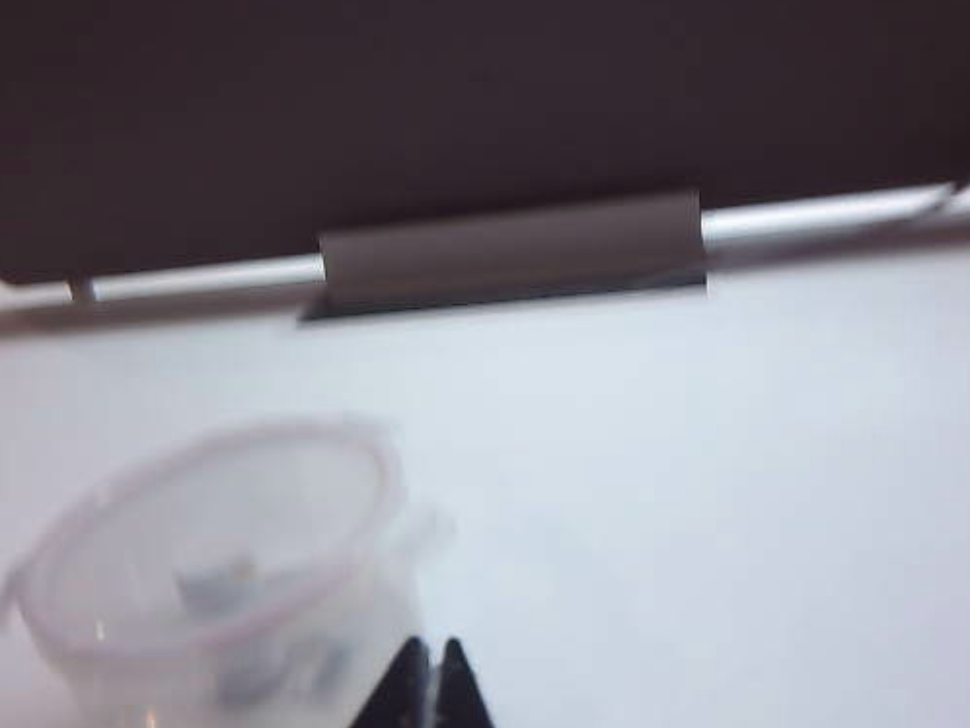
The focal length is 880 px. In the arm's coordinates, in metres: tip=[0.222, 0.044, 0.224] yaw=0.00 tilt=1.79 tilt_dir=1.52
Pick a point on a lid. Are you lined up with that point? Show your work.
Lid: at (211, 544)
Where the gripper would land if lowered vertically: below the picture
Gap right in the picture ≈ -0.169 m
Gap up in the picture ≈ 0.277 m
Picture right, in the arm's axes = (cos(yaw), sin(yaw)) = (cos(0.00), sin(0.00)) = (1.000, 0.000)
Picture up, in the arm's axes = (-sin(yaw), cos(yaw)) = (0.000, 1.000)
Move = gap right · picture right + gap up · picture up = -0.169 · (1.000, 0.000) + 0.277 · (0.000, 1.000) = (-0.169, 0.277) m
Target = tip + move = (0.222, 0.044) + (-0.169, 0.277) = (0.053, 0.321) m
Distance to move = √((-0.169)² + 0.277²) = 0.324 m
Lined up (within 0.02 m)? 0.324 ≥ 0.02, so no
